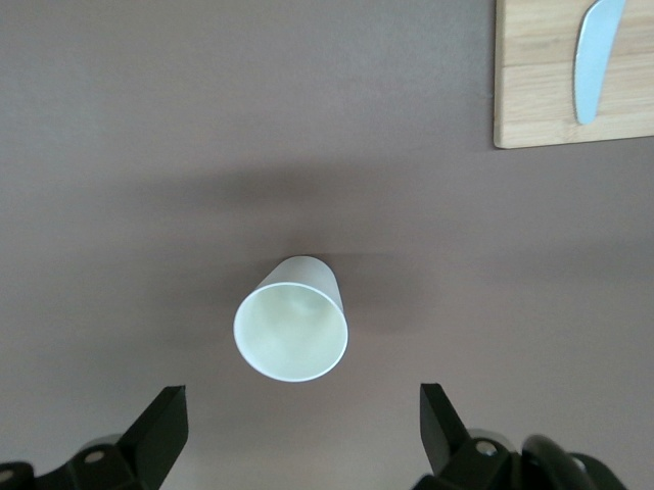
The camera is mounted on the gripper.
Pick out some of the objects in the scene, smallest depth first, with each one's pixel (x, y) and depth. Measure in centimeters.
light blue knife: [599, 28]; 25.9 cm
wooden cutting board: [535, 40]; 26.3 cm
white cup: [305, 264]; 30.5 cm

